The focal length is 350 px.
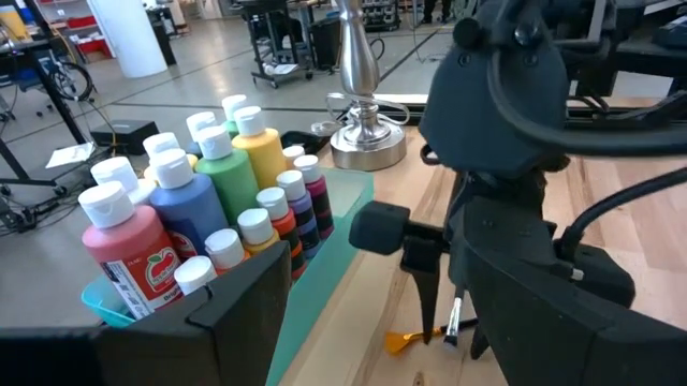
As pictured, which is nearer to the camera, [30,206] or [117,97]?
[30,206]

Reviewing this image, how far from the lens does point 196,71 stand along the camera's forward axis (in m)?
5.05

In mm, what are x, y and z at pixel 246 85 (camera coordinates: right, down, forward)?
(-1190, -1319, 4117)

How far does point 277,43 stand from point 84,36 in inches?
148.56

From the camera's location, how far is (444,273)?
34.9 cm

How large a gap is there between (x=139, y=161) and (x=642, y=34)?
3074mm

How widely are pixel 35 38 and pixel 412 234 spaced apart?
3.06 meters

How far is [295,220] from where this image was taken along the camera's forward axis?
1.182ft

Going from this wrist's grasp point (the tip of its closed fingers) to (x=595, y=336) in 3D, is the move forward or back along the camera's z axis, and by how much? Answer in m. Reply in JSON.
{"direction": "back", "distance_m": 0.052}

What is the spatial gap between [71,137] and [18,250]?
1.65 m

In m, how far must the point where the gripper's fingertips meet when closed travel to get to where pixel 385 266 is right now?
0.27

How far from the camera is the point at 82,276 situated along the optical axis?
5.565 ft

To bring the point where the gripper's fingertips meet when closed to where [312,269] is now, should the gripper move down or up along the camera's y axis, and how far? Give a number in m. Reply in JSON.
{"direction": "down", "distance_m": 0.044}

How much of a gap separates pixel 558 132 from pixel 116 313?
320mm

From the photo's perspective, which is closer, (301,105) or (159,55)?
(301,105)

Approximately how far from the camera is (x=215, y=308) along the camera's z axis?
6.5cm

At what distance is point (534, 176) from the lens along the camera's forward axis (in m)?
0.21

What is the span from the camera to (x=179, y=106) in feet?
12.31

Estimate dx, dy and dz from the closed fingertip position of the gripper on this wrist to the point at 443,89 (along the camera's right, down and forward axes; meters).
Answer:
(0.036, -0.070, 0.055)

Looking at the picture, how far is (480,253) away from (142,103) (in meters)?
4.79

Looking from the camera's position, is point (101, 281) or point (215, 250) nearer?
point (215, 250)

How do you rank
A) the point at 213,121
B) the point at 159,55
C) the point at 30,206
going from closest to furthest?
the point at 213,121
the point at 30,206
the point at 159,55

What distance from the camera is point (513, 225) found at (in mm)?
195

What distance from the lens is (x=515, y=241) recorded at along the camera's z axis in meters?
0.18

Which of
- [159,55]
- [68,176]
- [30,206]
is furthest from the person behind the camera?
[159,55]

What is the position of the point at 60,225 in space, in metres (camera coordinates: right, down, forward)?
(-1.760, 0.182, 2.117)

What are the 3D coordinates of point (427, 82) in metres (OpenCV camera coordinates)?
(0.788, -1.111, 3.372)
